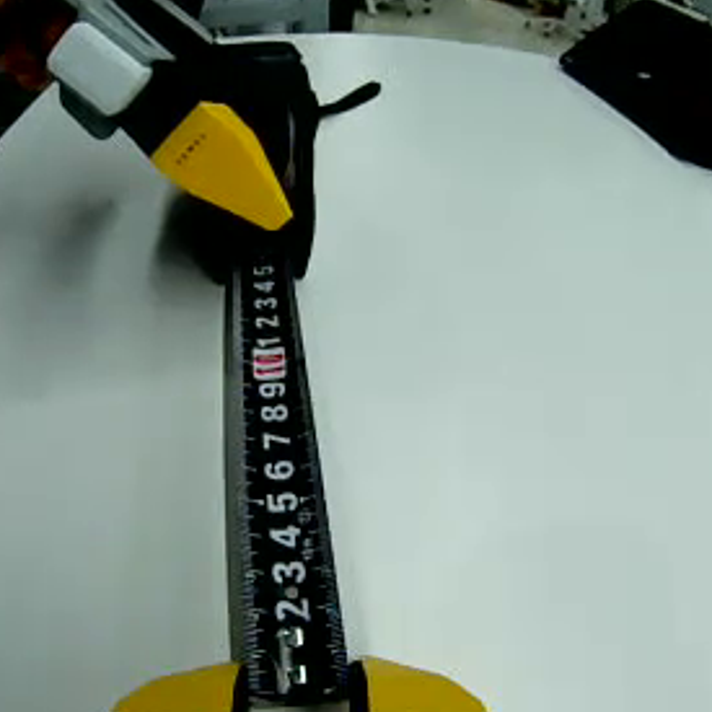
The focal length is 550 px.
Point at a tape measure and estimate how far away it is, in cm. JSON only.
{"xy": [286, 620], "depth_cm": 11.7}
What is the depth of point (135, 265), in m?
0.23
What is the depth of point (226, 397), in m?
0.18
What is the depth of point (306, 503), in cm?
13.7
